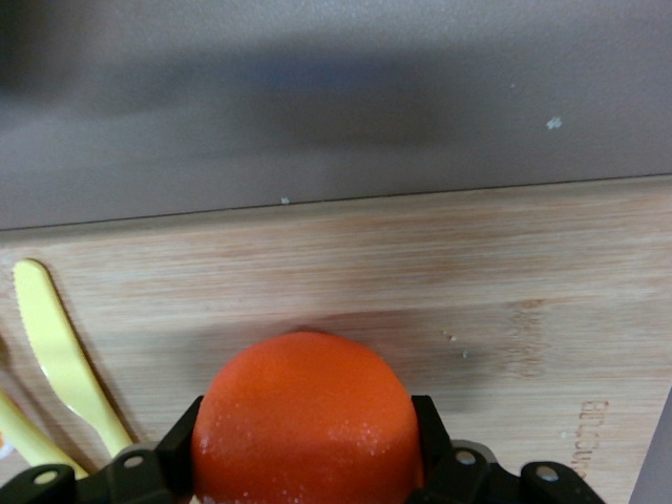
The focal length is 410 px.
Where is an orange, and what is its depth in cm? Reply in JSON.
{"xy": [307, 420], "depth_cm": 10.7}
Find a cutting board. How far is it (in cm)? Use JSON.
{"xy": [515, 305], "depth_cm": 13.7}
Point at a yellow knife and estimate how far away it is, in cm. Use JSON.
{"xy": [53, 338], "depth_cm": 15.4}
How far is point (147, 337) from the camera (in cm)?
15.4
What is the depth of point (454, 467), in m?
0.104
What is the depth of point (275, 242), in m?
0.132
